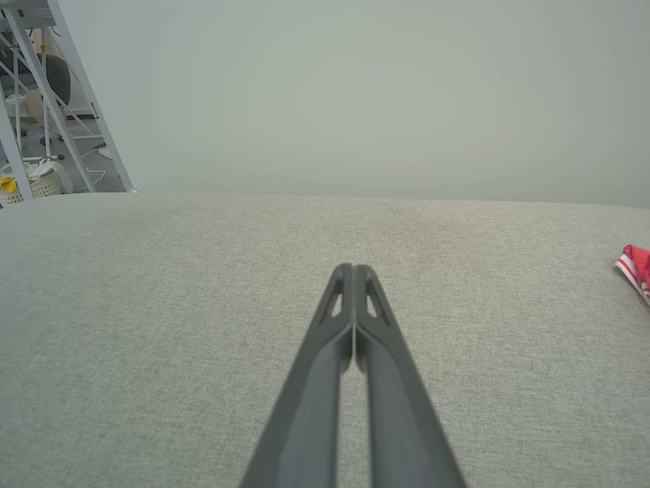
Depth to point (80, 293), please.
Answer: Looking through the camera, point (80, 293) is about 12.3 inches away.
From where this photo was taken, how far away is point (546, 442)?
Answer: From the look of it, point (546, 442) is 6.9 inches from the camera.
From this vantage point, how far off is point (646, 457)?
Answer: The camera depth at point (646, 457) is 6.4 inches.
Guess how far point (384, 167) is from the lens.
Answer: Point (384, 167) sits 22.4 inches from the camera.
